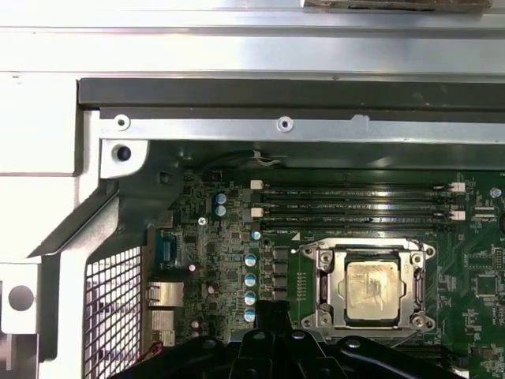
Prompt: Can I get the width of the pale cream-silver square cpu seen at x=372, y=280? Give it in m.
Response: 0.040 m

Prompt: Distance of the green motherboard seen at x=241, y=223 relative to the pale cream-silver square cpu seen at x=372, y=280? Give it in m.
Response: 0.107 m

